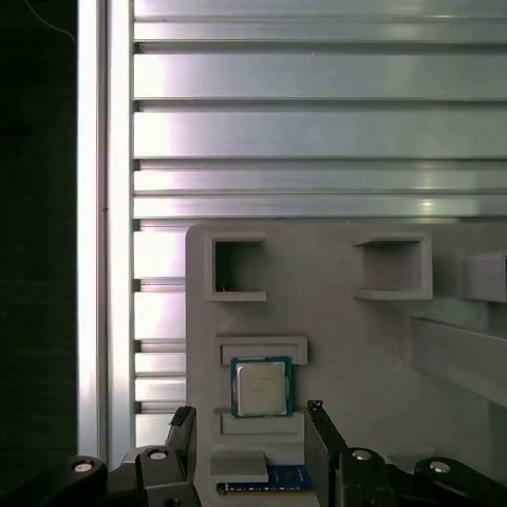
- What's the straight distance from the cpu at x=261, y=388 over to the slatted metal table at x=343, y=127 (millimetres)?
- Around 179 millimetres
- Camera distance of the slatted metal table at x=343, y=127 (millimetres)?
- Around 280 millimetres
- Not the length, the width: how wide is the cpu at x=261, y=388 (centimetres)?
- Around 3.8 centimetres
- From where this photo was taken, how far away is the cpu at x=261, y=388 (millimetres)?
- Around 253 millimetres
